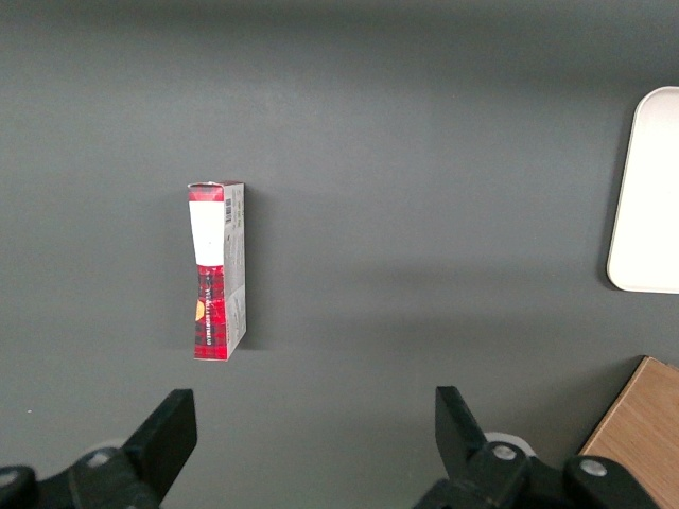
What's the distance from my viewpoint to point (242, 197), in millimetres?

Around 520 millimetres.

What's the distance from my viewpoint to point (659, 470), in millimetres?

502 millimetres.

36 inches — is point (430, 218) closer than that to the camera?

yes

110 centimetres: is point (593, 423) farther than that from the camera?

no

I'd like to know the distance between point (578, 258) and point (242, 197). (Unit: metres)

I get 0.452 metres.

